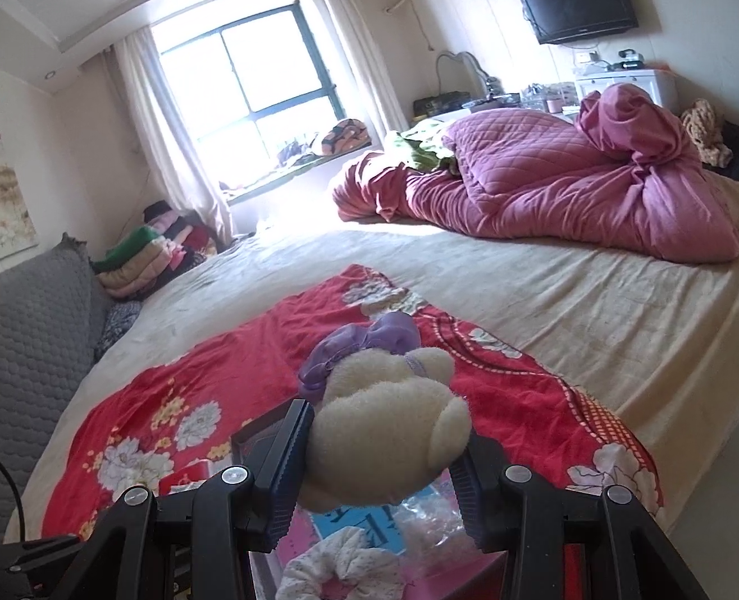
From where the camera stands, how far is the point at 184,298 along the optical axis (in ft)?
4.188

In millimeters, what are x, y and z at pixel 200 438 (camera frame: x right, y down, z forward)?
(-261, 208, 458)

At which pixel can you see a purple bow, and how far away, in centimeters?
[356, 344], 13.7 centimeters

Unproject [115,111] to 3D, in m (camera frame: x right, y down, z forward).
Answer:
(-2.190, -1.656, 2.061)

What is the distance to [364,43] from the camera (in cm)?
246.5

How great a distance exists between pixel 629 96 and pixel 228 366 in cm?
94.5

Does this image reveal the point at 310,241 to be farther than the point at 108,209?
No

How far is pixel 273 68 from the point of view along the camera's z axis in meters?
3.015

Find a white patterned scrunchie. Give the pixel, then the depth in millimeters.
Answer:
[340, 588], 205 millimeters

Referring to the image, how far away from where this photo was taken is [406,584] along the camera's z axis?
0.198 meters

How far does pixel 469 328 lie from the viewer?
44.3 cm

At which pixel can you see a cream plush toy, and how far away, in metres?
(387, 429), 0.090 metres

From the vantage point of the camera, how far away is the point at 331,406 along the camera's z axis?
10.4 centimetres

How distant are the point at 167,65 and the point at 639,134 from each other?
3.897 meters

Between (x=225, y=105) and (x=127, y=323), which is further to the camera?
(x=225, y=105)

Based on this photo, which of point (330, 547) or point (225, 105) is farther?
point (225, 105)

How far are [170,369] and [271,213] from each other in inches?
94.72

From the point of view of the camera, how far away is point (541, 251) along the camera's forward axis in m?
0.571

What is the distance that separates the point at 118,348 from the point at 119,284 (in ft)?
2.585

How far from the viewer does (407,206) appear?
3.202ft
